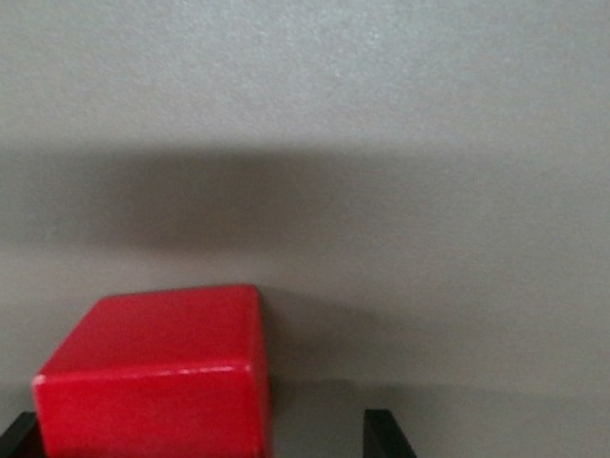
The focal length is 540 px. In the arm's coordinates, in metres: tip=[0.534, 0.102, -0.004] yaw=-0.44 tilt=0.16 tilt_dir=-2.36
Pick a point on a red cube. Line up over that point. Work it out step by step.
Red cube: pixel (156, 433)
Going straight down, the gripper lands at: (207, 423)
Error right in the picture: about -0.006 m
Error up in the picture: about 0.026 m
Picture right, in the arm's axes = (cos(yaw), sin(yaw)) = (cos(-0.44), sin(-0.44)) = (0.905, -0.426)
Picture up, in the arm's axes = (-sin(yaw), cos(yaw)) = (0.426, 0.905)
Move = error right * picture right + error up * picture up = -0.006 * (0.905, -0.426) + 0.026 * (0.426, 0.905) = (0.006, 0.026) m
New position = tip + move = (0.534, 0.102) + (0.006, 0.026) = (0.540, 0.128) m
Distance to move = sqrt(0.006^2 + 0.026^2) = 0.027 m
Lined up before the move (within 0.02 m)? 0.027 >= 0.02, so no
